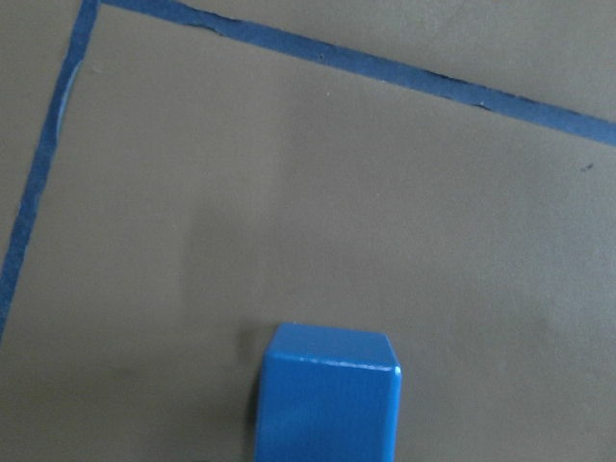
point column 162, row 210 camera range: 21.2 cm
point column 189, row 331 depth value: 21.2 cm
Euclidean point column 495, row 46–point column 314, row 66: 8.2 cm
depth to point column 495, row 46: 20.1 cm
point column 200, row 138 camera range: 21.0 cm
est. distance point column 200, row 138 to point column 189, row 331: 9.2 cm
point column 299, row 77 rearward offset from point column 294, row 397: 4.8 cm
